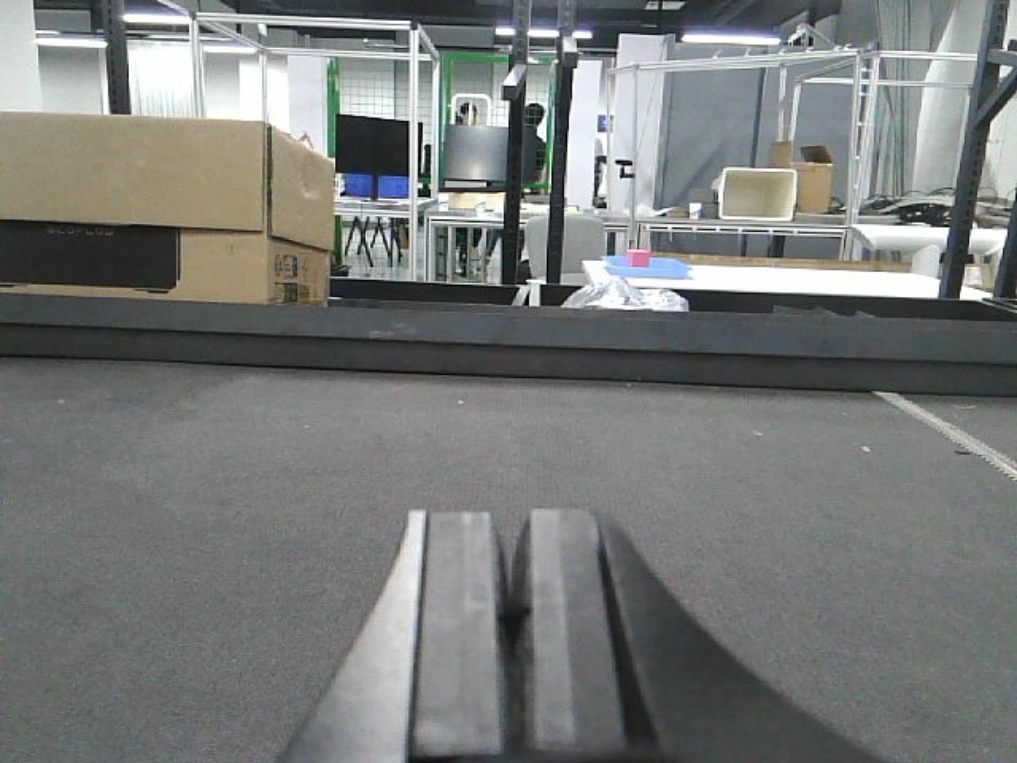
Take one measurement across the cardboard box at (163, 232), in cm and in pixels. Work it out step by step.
Real size ≈ 21.1 cm
Opposite edges: (161, 298), (169, 120)
Size in pixels = √((169 − 161)² + (298 − 120)²) = 178 px
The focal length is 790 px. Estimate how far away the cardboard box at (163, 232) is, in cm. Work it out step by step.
Depth = focal length × real size / size in pixels = 790 × 21.1 / 178 = 93.6 cm
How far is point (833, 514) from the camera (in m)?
0.58
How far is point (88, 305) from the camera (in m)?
0.93
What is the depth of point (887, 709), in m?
0.37
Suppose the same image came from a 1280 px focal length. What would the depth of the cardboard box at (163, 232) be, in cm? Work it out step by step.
Depth = focal length × real size / size in pixels = 1280 × 21.1 / 178 = 151.7 cm
